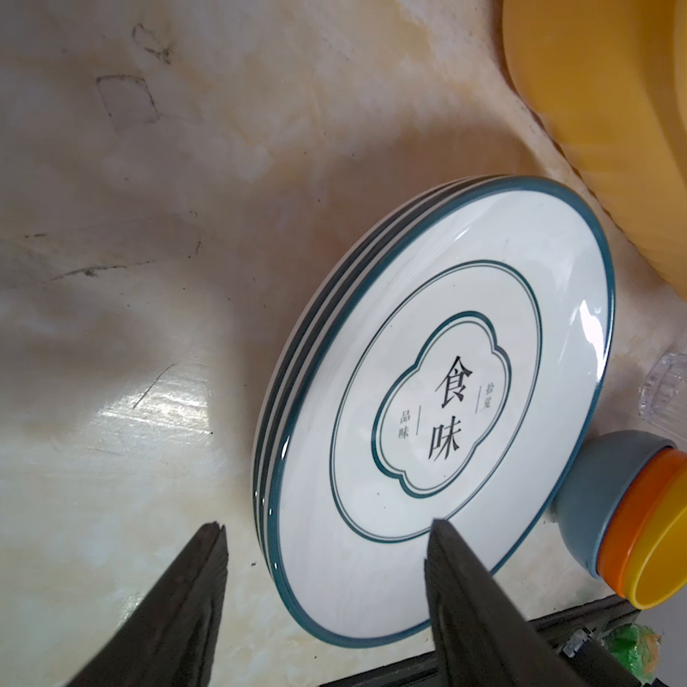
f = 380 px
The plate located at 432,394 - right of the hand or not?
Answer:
Yes.
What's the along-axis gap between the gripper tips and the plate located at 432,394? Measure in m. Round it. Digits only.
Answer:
0.08
